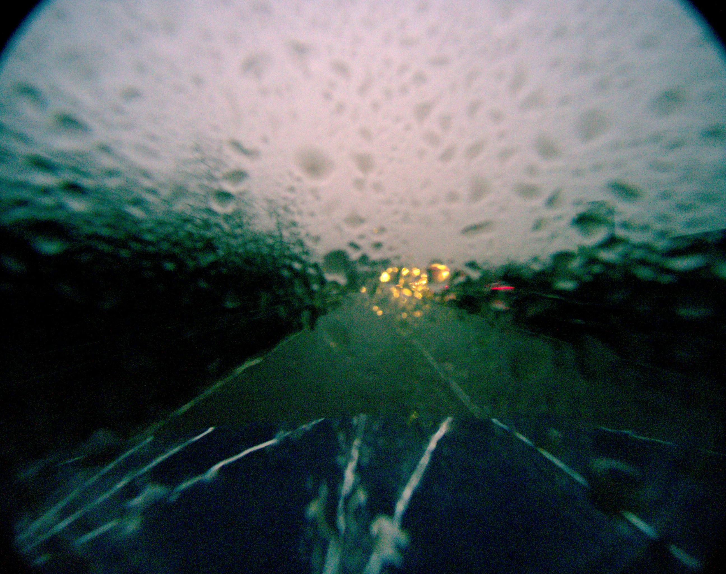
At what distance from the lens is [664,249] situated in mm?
17419

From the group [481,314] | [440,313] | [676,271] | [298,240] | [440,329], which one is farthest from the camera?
[298,240]

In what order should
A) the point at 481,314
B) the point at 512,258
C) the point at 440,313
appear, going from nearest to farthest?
the point at 481,314 < the point at 440,313 < the point at 512,258

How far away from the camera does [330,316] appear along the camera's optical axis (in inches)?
578

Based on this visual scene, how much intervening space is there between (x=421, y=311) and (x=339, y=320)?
5.62 meters

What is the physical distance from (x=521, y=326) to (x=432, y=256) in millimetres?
8046

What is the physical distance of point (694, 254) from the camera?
52.6 feet

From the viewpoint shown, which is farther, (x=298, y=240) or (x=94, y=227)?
(x=298, y=240)

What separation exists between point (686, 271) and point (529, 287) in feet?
54.6

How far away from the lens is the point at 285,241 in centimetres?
4132

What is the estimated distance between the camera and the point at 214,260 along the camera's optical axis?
31.2 m

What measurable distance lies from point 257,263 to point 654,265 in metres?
45.1

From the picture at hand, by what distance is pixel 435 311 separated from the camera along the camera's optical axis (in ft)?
50.0

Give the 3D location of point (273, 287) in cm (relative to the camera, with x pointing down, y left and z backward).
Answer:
(-27, 1249, -3486)

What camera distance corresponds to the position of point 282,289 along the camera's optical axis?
36.6 m

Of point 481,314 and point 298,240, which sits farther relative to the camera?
point 298,240

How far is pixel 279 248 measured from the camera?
41.6 meters

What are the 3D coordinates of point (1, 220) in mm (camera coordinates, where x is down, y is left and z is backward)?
(-6436, 33790, -23749)

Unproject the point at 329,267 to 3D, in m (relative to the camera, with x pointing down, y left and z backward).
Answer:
(-6.34, 10.07, -73.91)

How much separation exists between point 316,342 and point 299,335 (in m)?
1.68

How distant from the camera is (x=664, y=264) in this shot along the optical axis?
17.5 metres

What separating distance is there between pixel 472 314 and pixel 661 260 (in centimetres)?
1620

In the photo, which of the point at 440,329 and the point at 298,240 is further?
the point at 298,240
